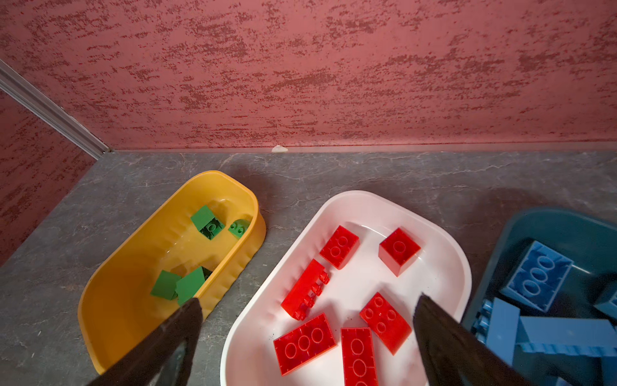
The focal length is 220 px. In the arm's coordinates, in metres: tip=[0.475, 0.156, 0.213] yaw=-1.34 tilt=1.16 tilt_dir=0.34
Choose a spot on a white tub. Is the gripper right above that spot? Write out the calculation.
White tub: at (443, 240)
Spot straight below the gripper: (344, 347)
Gap right in the picture ≈ 0.116 m
Gap up in the picture ≈ 0.079 m
Picture right, in the arm's axes = (cos(yaw), sin(yaw)) = (cos(-1.34), sin(-1.34)) = (0.229, -0.973)
Picture up, in the arm's axes = (-sin(yaw), cos(yaw)) = (0.973, 0.229)
Move = gap right × picture right + gap up × picture up = 0.116 × (0.229, -0.973) + 0.079 × (0.973, 0.229) = (0.103, -0.095) m
New position = tip + move = (0.475, 0.156) + (0.103, -0.095) = (0.578, 0.061) m
Length of the move = √(0.103² + (-0.095)²) = 0.140 m
Lined up (within 0.02 m)? 0.140 ≥ 0.02, so no
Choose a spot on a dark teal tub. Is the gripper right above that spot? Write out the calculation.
Dark teal tub: at (550, 220)
Spot straight below the gripper: (344, 347)
Gap right in the picture ≈ 0.219 m
Gap up in the picture ≈ 0.088 m
Picture right, in the arm's axes = (cos(yaw), sin(yaw)) = (cos(-1.34), sin(-1.34)) = (0.229, -0.973)
Picture up, in the arm's axes = (-sin(yaw), cos(yaw)) = (0.973, 0.229)
Move = gap right × picture right + gap up × picture up = 0.219 × (0.229, -0.973) + 0.088 × (0.973, 0.229) = (0.136, -0.193) m
New position = tip + move = (0.475, 0.156) + (0.136, -0.193) = (0.611, -0.037) m
Length of the move = √(0.136² + (-0.193)²) = 0.236 m
Lined up (within 0.02 m)? 0.236 ≥ 0.02, so no
